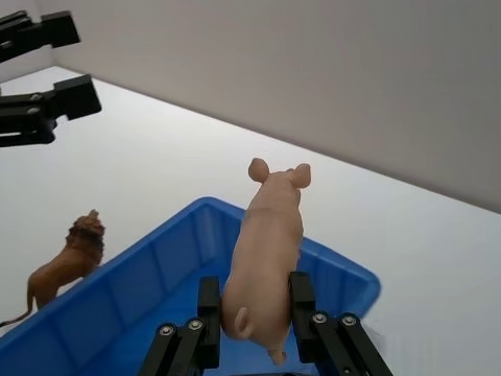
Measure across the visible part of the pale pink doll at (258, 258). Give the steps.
True span ~ 2.7 cm
Opposite edges: (232, 255), (297, 264)
Span in pixels = sqrt((297 - 232)**2 + (264 - 255)**2) = 66 px
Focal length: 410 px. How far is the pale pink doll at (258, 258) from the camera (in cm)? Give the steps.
Depth = focal length * true span / span in pixels = 410 * 2.7 / 66 = 16.8 cm
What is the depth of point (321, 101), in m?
0.53
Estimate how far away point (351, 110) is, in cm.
50.9
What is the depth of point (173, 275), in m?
0.37
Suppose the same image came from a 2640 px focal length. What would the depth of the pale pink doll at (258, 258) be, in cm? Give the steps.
Depth = focal length * true span / span in pixels = 2640 * 2.7 / 66 = 108.0 cm
